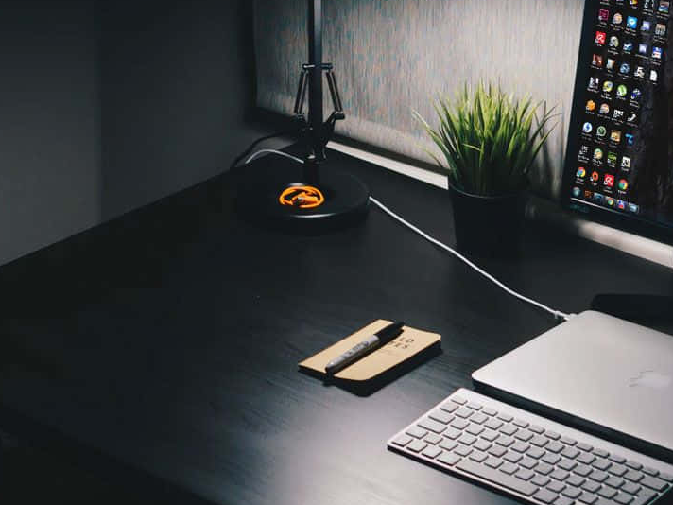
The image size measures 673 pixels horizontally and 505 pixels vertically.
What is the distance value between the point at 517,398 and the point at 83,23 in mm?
1472

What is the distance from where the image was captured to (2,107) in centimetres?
267

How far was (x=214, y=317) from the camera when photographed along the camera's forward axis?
1885mm

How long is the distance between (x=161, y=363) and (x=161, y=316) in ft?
0.44

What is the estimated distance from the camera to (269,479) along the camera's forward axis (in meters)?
1.52

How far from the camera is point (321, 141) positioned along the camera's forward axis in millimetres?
2269

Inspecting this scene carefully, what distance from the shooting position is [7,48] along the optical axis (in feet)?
8.66

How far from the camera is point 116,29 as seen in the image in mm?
2795

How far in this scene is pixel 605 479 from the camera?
4.92 ft

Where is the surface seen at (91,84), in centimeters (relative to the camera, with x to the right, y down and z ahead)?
(-50, -34, 286)

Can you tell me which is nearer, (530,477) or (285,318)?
(530,477)

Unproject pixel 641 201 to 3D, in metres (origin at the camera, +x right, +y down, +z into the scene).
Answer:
(0.41, -0.07, 1.88)

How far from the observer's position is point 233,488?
150cm

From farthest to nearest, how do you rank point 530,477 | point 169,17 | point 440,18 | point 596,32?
point 169,17, point 440,18, point 596,32, point 530,477

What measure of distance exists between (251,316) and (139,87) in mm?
1054

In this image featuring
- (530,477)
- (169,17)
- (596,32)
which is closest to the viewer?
(530,477)

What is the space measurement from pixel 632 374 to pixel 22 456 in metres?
1.55

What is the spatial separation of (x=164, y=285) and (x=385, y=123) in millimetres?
608

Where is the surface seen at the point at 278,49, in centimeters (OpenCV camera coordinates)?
(-11, -37, 254)

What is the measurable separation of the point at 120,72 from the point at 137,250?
846 mm

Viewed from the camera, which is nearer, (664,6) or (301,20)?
(664,6)

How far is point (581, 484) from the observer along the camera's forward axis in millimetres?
1493
